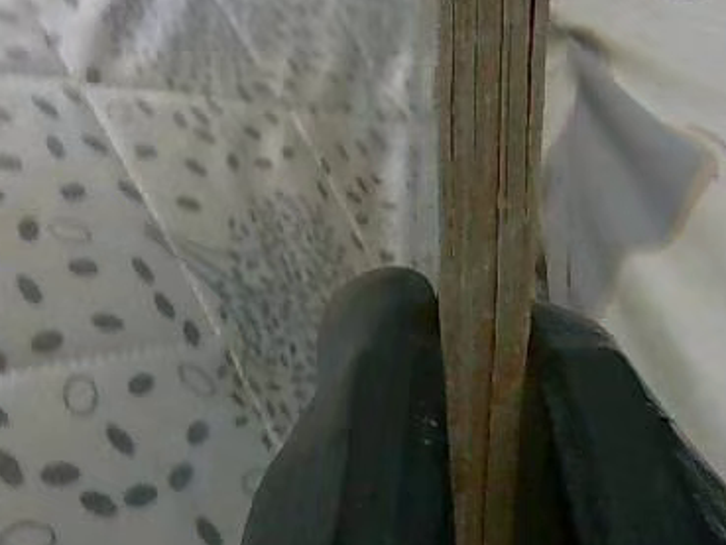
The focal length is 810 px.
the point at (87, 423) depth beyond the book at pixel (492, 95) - 12.2 cm
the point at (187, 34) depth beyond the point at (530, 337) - 24.9 cm
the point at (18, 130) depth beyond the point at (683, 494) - 17.8 cm
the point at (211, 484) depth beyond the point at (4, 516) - 3.4 cm
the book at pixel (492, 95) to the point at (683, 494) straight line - 3.9 cm
